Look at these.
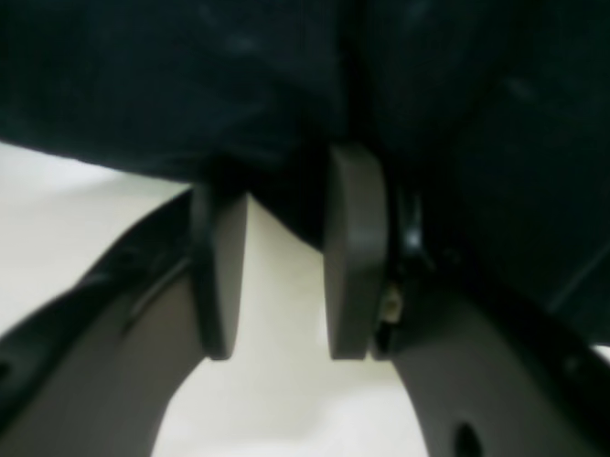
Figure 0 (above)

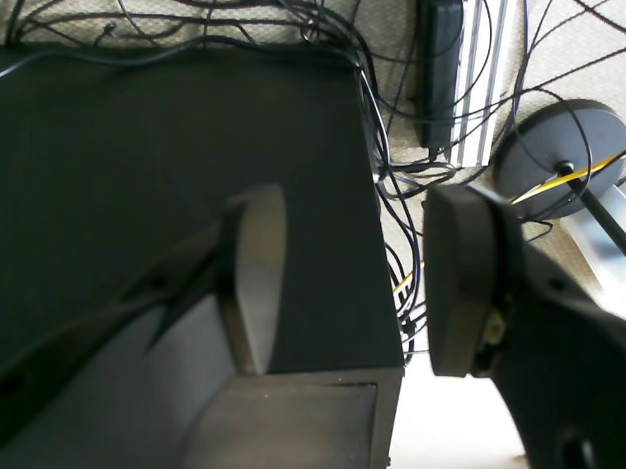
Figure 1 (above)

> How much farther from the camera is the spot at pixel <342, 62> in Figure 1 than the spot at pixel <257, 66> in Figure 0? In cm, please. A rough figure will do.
47 centimeters
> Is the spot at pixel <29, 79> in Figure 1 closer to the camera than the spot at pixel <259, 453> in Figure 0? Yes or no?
No
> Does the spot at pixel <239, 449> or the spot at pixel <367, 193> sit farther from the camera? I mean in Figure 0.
The spot at pixel <239, 449>
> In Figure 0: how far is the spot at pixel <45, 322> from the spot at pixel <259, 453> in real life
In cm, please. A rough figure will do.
9 centimeters
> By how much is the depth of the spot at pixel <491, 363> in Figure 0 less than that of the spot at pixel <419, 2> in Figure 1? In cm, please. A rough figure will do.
47 centimeters
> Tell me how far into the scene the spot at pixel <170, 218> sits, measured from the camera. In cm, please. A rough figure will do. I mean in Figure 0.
9 centimeters
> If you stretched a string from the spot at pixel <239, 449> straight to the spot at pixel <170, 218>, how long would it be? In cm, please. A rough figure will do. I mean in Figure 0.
8 centimeters
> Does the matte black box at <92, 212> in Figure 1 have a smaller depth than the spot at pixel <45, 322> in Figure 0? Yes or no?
No
